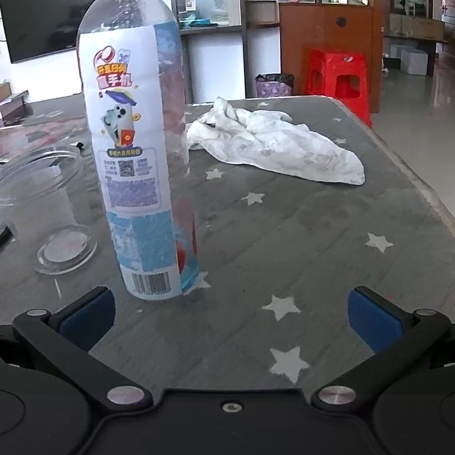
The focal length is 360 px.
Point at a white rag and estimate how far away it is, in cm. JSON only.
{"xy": [275, 147], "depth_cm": 42.5}
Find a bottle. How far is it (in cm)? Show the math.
Position in the image: (140, 132)
Edge pixels: (87, 124), (184, 112)
Size in pixels = sqrt((184 - 87)**2 + (124 - 112)**2) = 98 px
Actual size ~ 5.2 cm
Depth = focal length * actual size / size in pixels = 360 * 5.2 / 98 = 19.1 cm
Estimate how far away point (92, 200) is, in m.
0.363
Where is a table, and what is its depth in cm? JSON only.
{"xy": [328, 229], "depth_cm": 30.2}
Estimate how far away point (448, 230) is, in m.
0.286
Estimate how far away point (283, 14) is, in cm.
208.4
